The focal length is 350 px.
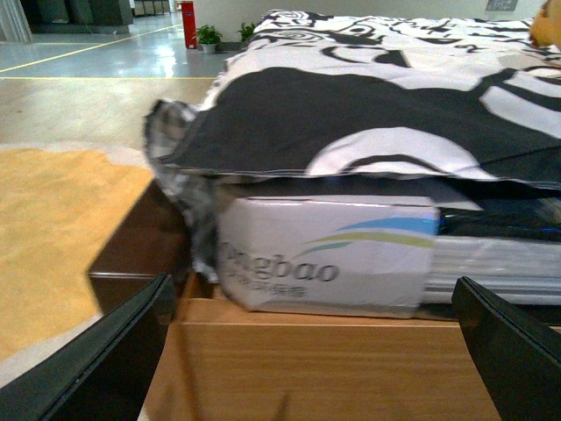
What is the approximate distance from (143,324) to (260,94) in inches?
7.77

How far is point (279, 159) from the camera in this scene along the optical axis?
0.19 m

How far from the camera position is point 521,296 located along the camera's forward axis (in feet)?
0.71

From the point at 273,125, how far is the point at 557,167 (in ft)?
0.53

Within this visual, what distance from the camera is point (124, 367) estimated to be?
2.94 inches

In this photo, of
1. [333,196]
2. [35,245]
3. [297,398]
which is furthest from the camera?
[35,245]

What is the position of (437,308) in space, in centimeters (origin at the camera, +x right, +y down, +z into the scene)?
(10.0, 5.9, 22.2)

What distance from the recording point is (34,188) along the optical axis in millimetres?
1073

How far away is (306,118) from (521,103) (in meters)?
0.15

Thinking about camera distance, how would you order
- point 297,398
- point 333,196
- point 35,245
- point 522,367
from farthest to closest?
point 35,245, point 297,398, point 333,196, point 522,367

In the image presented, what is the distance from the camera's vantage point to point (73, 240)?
901mm

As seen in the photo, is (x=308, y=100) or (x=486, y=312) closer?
(x=486, y=312)

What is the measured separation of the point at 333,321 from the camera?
0.727 feet

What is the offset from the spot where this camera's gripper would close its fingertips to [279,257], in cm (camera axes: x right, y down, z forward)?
(-0.9, 0.2, 9.7)

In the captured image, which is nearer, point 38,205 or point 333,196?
point 333,196

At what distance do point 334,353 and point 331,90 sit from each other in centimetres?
18.0

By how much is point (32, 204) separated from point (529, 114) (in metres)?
1.17

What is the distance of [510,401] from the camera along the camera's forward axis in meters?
0.08

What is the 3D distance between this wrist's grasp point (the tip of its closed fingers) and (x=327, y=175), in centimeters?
10.0

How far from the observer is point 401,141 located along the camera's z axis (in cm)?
19.7

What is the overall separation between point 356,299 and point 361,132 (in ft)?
0.33

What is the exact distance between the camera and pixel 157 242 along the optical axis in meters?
0.23

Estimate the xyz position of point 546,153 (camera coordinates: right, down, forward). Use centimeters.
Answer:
(15.1, -3.5, 19.7)

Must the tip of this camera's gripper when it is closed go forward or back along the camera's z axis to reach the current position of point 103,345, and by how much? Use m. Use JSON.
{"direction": "back", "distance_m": 0.032}

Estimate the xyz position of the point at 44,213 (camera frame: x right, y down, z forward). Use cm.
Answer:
(-65.8, -0.6, 96.8)

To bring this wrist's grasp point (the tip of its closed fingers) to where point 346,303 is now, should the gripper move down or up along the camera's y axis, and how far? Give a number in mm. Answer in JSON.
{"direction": "down", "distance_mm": 33}
